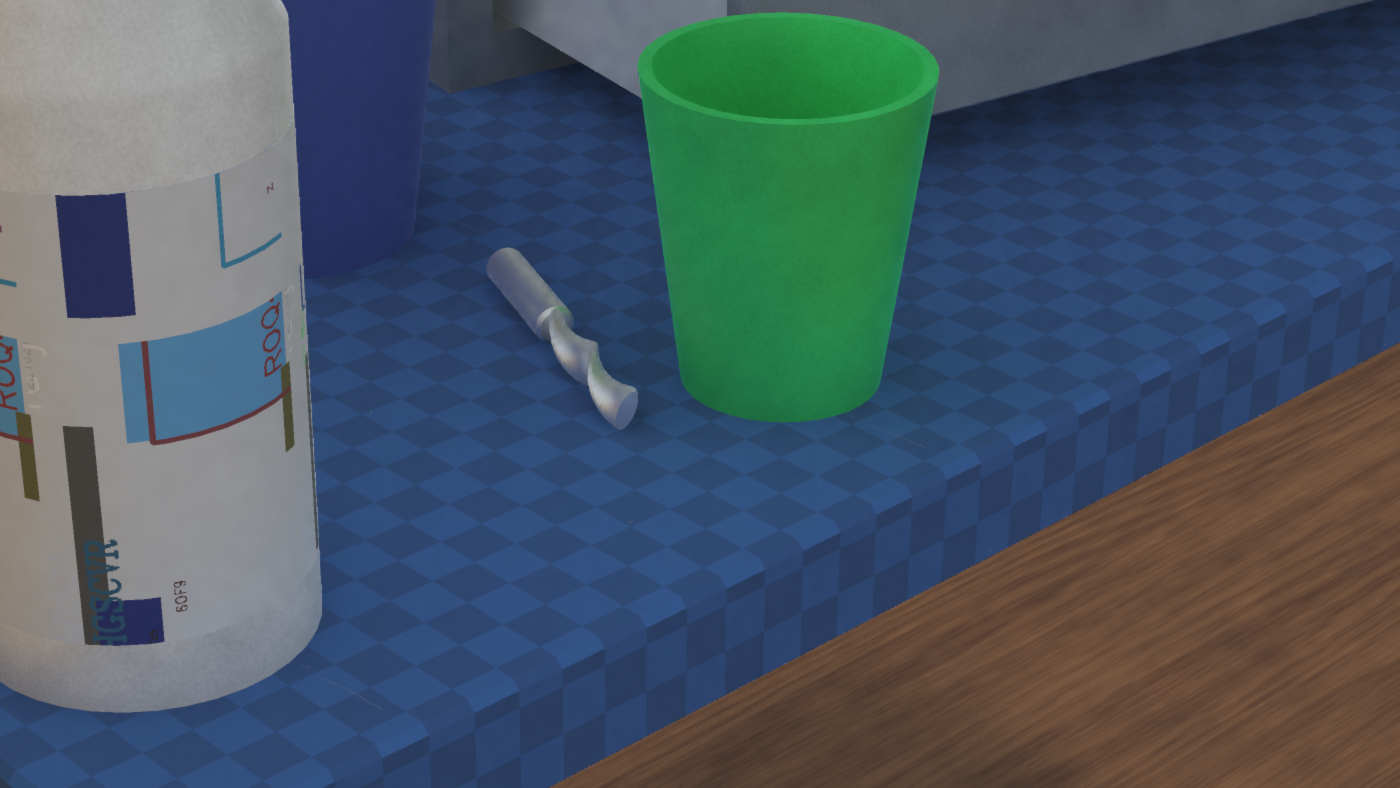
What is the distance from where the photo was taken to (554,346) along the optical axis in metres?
0.687

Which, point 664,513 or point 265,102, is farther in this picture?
point 664,513

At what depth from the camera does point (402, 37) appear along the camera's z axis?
711mm

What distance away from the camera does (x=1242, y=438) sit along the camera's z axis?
6.622 ft

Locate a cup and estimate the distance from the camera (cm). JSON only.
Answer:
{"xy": [784, 203], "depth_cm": 63.5}

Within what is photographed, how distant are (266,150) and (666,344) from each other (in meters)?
0.186

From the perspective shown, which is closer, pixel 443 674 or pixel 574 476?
pixel 443 674

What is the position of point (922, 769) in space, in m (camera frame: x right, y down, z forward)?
(0.125, 0.210, 1.673)

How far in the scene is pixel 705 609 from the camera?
607 mm

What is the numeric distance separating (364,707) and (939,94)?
0.286m

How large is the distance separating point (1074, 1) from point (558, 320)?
0.190m

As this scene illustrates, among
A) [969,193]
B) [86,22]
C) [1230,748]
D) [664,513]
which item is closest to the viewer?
[86,22]

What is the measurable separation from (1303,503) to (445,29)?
1.217m

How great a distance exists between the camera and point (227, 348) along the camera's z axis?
0.538 metres

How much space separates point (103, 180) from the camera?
51.3cm

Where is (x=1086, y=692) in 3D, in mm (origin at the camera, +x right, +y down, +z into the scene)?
(226, 174, 1743)

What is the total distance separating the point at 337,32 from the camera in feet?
2.283

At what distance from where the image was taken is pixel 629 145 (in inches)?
31.72
